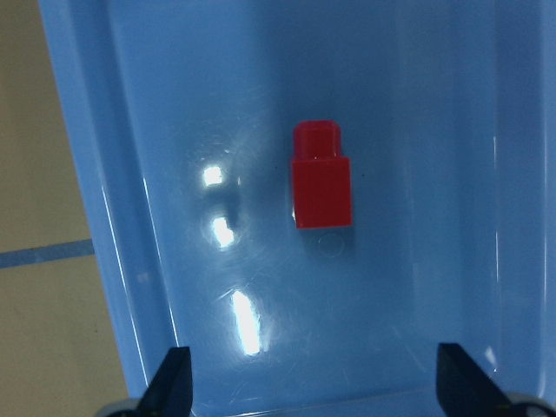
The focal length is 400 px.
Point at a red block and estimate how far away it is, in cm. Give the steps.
Location: (321, 186)
Opposite edges: (318, 120), (323, 227)
Span in pixels = sqrt((323 - 318)^2 + (227 - 120)^2) = 107 px
True span ≈ 5.8 cm
Depth = focal length * true span / span in pixels = 400 * 5.8 / 107 = 21.7 cm
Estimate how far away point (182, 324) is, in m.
0.26
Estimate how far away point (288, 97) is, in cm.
23.3
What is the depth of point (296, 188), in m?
0.21
